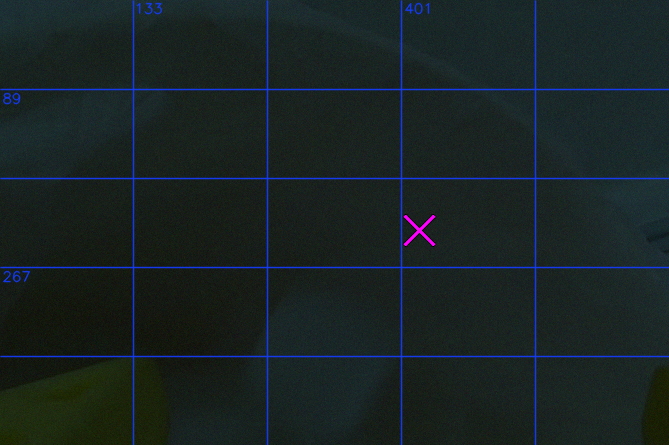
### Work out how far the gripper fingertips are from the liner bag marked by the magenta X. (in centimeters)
about 13.1 cm

